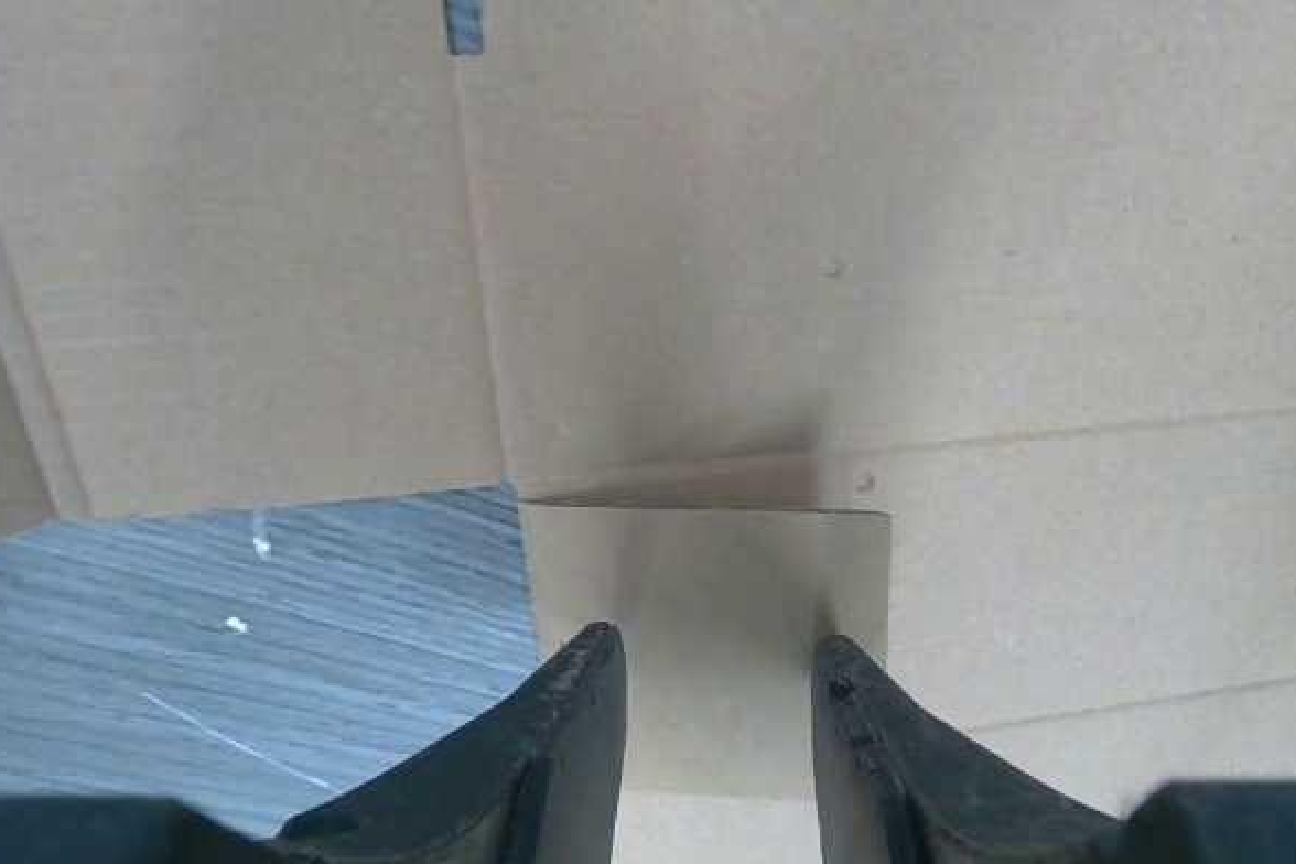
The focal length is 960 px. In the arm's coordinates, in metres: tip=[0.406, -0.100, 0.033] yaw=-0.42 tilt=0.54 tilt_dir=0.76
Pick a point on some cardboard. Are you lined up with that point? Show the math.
Cardboard: pixel (726, 585)
Spot straight below the gripper: (709, 641)
Offset right in the picture ~ 0.003 m
Offset up in the picture ~ 0.010 m
Picture right, in the arm's axes = (cos(yaw), sin(yaw)) = (cos(-0.42), sin(-0.42)) = (0.913, -0.408)
Picture up, in the arm's axes = (-sin(yaw), cos(yaw)) = (0.408, 0.913)
Move = offset right * picture right + offset up * picture up = 0.003 * (0.913, -0.408) + 0.010 * (0.408, 0.913) = (0.007, 0.008) m
Goal = tip + move = (0.406, -0.100) + (0.007, 0.008) = (0.413, -0.092) m
Length of the move = sqrt(0.007**2 + 0.008**2) = 0.011 m
Lined up (within 0.02 m)? 0.011 < 0.02, so yes
